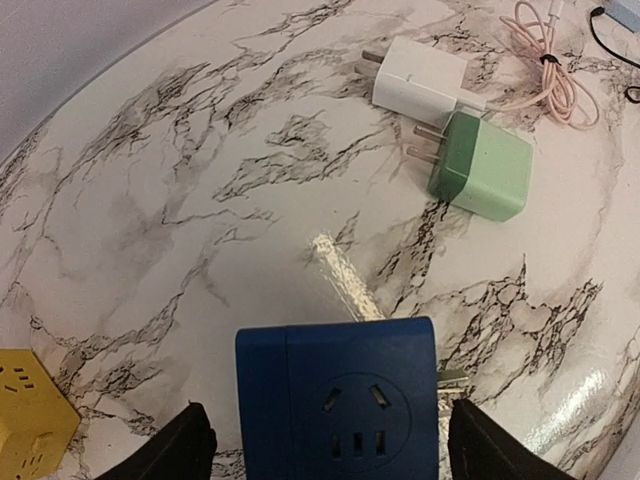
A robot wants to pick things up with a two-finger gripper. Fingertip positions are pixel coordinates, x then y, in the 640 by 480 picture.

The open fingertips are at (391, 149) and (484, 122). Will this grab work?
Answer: No

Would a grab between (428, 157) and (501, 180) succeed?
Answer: No

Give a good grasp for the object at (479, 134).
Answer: [[381, 148], [539, 189]]

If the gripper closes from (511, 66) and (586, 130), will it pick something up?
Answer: Yes

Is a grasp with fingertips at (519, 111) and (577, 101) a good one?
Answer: No

